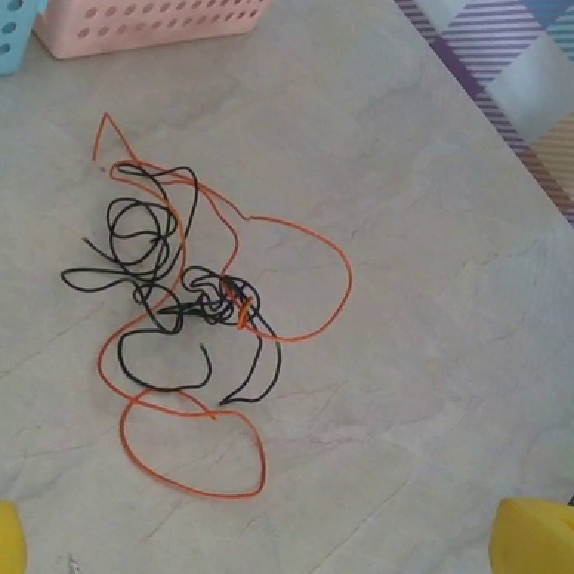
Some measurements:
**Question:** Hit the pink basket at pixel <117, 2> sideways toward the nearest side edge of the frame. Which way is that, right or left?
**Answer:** Left

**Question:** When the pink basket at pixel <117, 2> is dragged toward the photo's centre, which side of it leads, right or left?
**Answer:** Right

